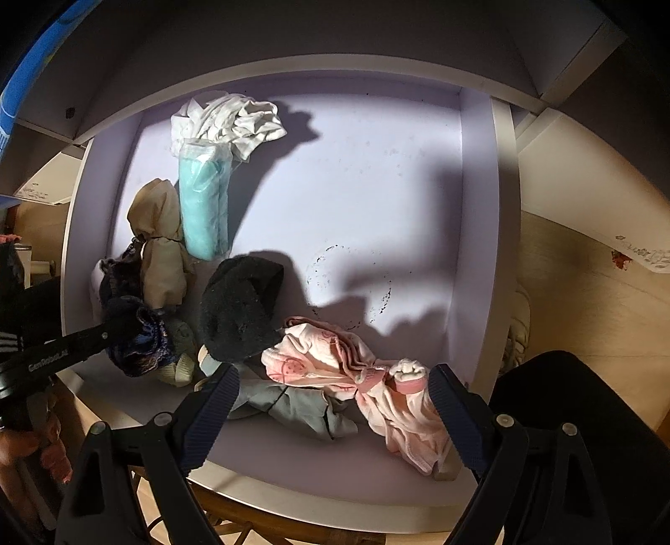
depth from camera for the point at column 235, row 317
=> About 17.1 centimeters from the camera.
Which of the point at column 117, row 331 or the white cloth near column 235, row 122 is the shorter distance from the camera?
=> The closer one is the point at column 117, row 331.
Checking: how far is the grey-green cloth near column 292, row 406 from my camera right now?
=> 18.0 centimeters.
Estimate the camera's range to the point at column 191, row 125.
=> Approximately 16.7 centimeters.
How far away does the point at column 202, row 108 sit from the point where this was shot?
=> It's about 16.3 centimeters away.
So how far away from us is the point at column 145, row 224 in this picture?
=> 18.4 centimeters or so.
